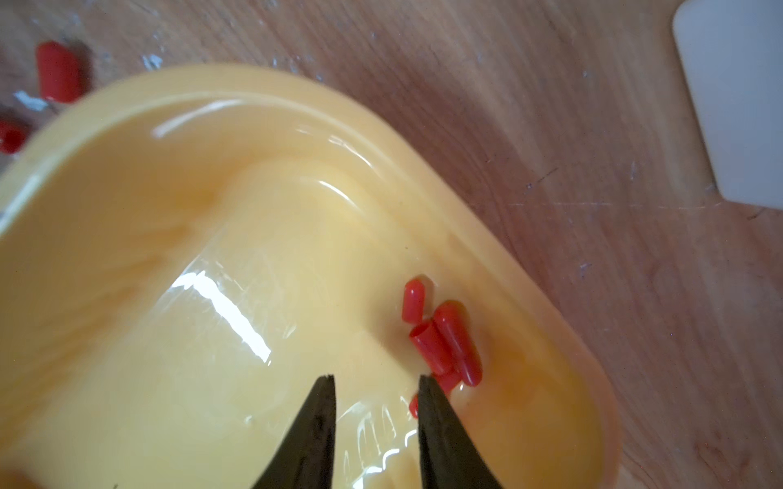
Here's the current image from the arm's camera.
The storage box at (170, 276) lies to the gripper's left.
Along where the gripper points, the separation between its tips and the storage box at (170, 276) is 3.3 cm.
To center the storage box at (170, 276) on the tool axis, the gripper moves 9.0 cm to the left and 2.4 cm up.
